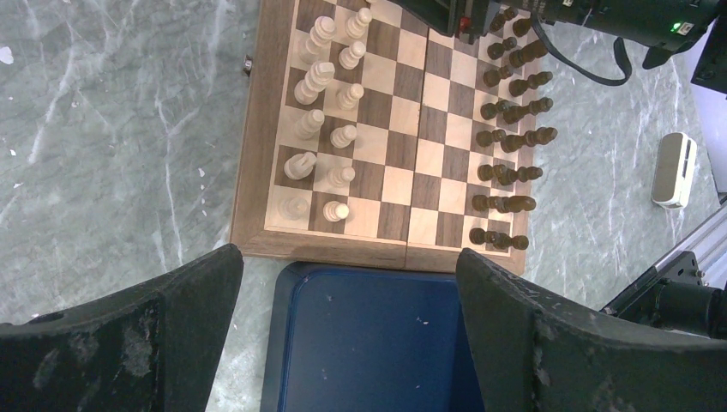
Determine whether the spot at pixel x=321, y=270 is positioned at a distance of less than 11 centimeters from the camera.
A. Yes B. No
B. No
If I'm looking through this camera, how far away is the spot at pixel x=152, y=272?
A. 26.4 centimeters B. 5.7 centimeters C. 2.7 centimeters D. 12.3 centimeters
A. 26.4 centimeters
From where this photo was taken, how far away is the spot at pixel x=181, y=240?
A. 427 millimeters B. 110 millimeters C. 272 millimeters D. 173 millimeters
C. 272 millimeters
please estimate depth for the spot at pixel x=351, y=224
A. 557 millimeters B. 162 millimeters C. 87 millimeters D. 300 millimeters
D. 300 millimeters
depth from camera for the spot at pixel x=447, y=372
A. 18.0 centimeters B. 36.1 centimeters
B. 36.1 centimeters
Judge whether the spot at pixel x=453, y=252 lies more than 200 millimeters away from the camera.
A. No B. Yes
B. Yes
